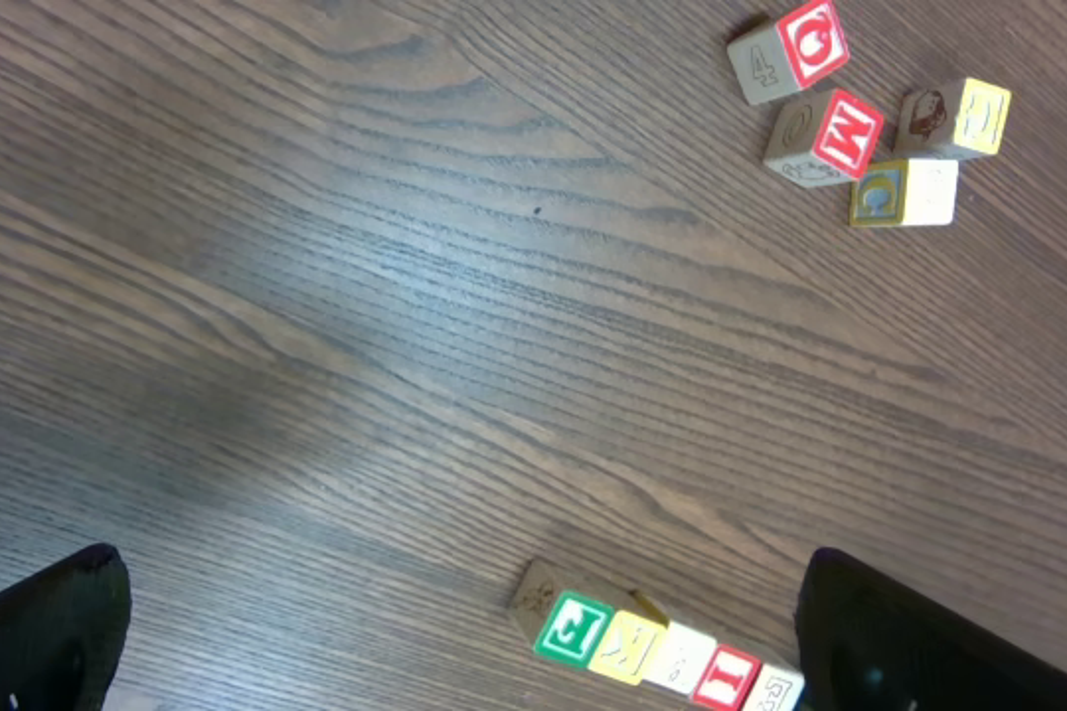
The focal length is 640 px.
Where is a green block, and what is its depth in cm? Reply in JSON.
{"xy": [577, 623], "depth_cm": 27.1}
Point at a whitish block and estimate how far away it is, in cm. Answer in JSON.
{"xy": [955, 115], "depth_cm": 29.5}
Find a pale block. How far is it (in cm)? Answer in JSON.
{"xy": [822, 141], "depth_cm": 27.3}
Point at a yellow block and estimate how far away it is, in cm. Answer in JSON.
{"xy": [635, 634], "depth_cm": 28.1}
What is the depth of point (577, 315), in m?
0.284
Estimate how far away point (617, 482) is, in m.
0.303
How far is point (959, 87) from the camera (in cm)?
29.4
